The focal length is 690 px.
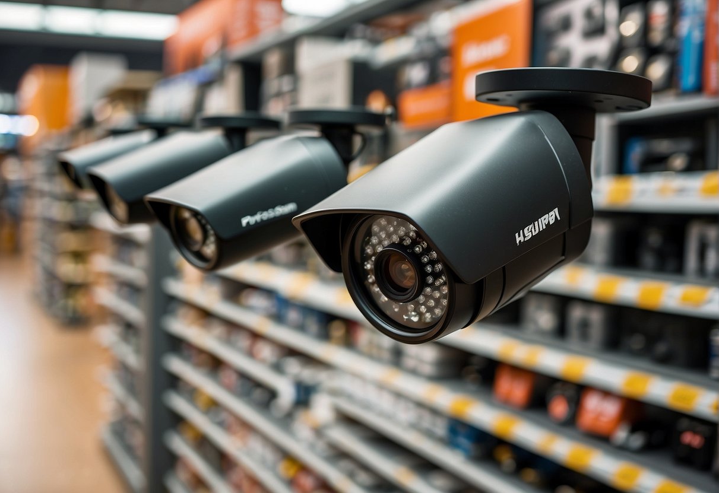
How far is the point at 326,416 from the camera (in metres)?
2.83

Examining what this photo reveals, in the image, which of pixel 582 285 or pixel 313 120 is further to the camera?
pixel 582 285

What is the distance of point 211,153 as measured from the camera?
1194 millimetres

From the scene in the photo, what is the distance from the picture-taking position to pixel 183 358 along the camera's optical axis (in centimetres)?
404

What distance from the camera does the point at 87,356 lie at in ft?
25.2

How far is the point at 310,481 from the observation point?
9.60 feet

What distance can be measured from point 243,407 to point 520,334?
175cm

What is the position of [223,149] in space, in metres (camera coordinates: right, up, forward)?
(-0.24, 0.17, 1.20)

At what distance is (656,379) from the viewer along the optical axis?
163cm

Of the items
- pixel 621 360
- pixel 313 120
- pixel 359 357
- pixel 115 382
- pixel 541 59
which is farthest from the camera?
pixel 115 382

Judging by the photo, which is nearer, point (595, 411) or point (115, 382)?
point (595, 411)

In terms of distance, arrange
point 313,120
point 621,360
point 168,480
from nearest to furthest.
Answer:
point 313,120 < point 621,360 < point 168,480

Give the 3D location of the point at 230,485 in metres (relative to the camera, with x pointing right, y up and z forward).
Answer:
(-0.67, -1.23, 3.57)

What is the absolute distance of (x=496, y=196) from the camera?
664mm

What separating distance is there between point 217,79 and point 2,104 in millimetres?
16410

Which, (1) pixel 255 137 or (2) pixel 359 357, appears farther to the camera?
(2) pixel 359 357

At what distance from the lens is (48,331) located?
8571 mm

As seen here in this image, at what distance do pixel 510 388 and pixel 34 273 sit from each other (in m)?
10.6

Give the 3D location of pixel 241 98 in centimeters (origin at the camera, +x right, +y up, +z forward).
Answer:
(-58, 73, 339)

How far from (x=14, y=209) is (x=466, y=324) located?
18.8 metres

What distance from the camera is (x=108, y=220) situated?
205 inches

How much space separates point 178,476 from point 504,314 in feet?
8.53

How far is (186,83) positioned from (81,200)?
5305 mm
